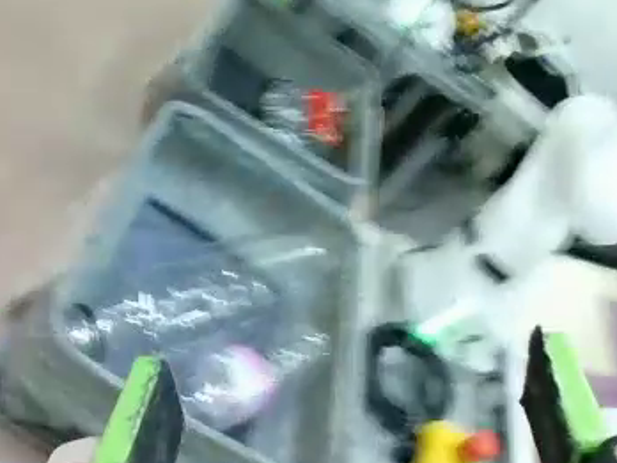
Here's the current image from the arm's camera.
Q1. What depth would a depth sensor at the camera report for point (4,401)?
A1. roughly 36.6 cm

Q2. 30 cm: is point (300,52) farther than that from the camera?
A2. yes

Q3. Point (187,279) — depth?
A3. roughly 53.4 cm

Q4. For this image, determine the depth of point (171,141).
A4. roughly 54.5 cm

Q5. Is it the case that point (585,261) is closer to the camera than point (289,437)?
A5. no

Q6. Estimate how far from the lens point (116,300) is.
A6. roughly 47.3 cm

